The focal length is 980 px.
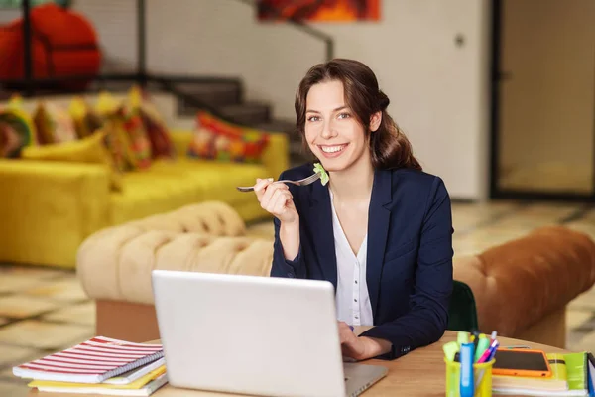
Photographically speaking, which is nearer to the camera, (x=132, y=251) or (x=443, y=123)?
(x=132, y=251)

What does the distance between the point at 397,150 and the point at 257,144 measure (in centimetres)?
535

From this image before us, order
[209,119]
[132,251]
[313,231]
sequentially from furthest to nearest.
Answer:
[209,119]
[132,251]
[313,231]

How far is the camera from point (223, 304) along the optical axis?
160cm

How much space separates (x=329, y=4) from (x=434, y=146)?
1.63m

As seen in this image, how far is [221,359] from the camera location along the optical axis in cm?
165

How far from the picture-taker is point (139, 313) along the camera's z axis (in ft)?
10.8

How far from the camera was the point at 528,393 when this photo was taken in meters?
1.70

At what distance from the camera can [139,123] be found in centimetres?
726

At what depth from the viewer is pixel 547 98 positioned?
8.82 meters

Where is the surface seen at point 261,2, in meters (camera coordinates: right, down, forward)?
(-0.34, -1.84, 9.19)

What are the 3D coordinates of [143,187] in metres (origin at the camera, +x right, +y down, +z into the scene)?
(-1.02, -0.08, 6.45)

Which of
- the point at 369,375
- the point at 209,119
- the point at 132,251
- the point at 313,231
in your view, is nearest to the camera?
the point at 369,375

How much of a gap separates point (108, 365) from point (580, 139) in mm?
7589

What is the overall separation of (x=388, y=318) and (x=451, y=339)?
9.2 inches

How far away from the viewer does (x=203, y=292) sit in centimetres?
160

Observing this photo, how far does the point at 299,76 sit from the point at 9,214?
11.8ft

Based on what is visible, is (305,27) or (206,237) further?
(305,27)

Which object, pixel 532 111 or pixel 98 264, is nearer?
pixel 98 264

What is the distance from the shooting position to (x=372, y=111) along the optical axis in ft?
7.30

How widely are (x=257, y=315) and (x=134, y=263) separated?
1692 mm

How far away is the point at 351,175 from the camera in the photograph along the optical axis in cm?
232

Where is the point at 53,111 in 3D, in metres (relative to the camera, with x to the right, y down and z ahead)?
(-1.66, -0.59, 6.63)
